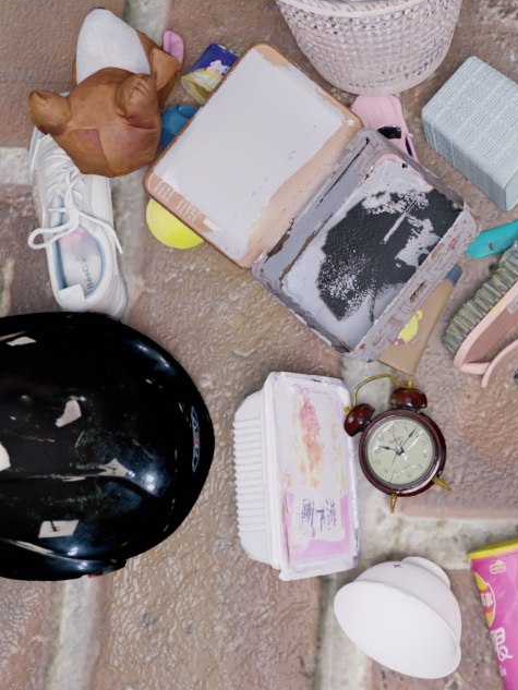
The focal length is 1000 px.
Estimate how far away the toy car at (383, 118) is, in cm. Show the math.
Edge pixels: (351, 105), (416, 151)
True size ≈ 7.7 cm
Apparent size = sqrt((416 - 351)^2 + (151 - 105)^2) = 80 px
Depth = focal length * true size / apparent size = 1000 * 7.7 / 80 = 96.2 cm
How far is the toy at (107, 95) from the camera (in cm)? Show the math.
Edge pixels: (29, 95), (169, 95)
True size ≈ 13.1 cm
Apparent size = 169 - 29 = 140 px
Depth = focal length * true size / apparent size = 1000 * 13.1 / 140 = 93.6 cm
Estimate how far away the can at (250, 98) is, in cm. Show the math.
Edge pixels: (268, 45), (179, 160)
True size ≈ 14.2 cm
Apparent size = sqrt((268 - 179)^2 + (160 - 45)^2) = 145 px
Depth = focal length * true size / apparent size = 1000 * 14.2 / 145 = 97.9 cm
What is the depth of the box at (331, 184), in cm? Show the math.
Edge pixels: (198, 109), (427, 296)
True size ≈ 26.8 cm
Apparent size = sqrt((427 - 198)^2 + (296 - 109)^2) = 296 px
Depth = focal length * true size / apparent size = 1000 * 26.8 / 296 = 90.5 cm
